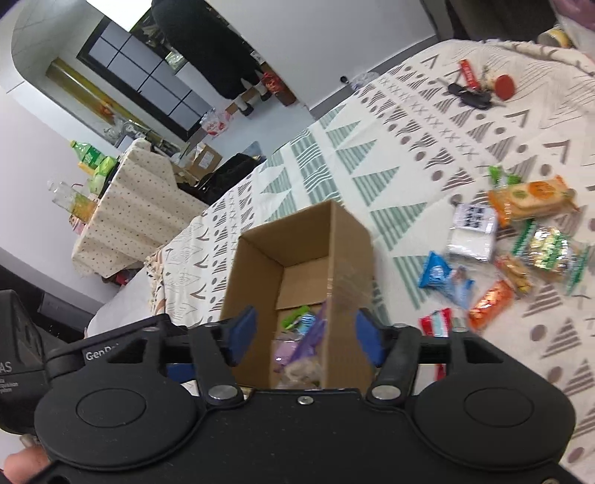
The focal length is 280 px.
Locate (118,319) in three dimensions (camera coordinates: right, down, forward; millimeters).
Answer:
(-664, 266, 803)

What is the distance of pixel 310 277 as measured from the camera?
376 millimetres

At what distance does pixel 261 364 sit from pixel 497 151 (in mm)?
411

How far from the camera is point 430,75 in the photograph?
1.355 ft

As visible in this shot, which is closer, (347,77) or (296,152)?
(296,152)

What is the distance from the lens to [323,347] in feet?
0.670

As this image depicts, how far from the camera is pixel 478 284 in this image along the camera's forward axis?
23.8 cm

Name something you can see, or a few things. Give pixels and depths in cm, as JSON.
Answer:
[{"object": "orange cracker pack", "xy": [532, 197], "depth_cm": 20.3}, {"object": "blue packet", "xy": [443, 277], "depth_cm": 24.2}, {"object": "white packet", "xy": [472, 235], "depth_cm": 24.7}]

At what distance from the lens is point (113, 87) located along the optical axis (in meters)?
2.222

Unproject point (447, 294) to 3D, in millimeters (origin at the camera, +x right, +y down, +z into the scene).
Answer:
(141, 49, 246)

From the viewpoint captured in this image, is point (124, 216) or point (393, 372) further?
point (124, 216)

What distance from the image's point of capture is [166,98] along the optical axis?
2.572 metres

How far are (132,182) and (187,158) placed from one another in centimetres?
136.2

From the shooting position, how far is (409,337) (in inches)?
3.35

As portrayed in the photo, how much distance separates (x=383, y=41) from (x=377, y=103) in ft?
3.676

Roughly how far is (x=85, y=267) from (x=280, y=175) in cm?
85.3

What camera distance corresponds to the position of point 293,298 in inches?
14.74

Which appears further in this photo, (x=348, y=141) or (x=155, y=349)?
(x=348, y=141)
